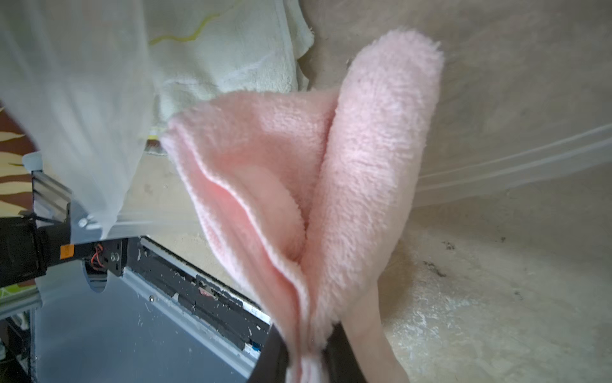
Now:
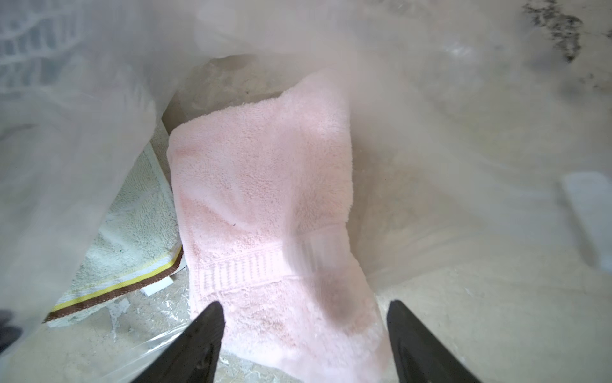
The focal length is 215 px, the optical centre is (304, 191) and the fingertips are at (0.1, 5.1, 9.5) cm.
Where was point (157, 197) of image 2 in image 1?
[279, 58]
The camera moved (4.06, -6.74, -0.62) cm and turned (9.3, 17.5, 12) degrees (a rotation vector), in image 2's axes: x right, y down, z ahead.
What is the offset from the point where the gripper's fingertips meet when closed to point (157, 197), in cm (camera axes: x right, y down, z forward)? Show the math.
Match in image 1: (279, 58)
Lens distortion: small, but non-square pixels can throw off triangulation
Depth ~ 18.5 cm
Right of the camera = (x - centre x) * depth / focal length = (157 - 304) * 18.5 / 215 = -12.6 cm
Down from the camera = (y - centre y) * depth / focal length = (197 - 191) * 18.5 / 215 = 0.5 cm
From the fingertips = (right, down, depth) - fingertips = (-12.6, 0.5, 18.5) - (0.1, 5.1, 9.5) = (-12.7, -4.6, 9.0) cm
Between the fingers? no
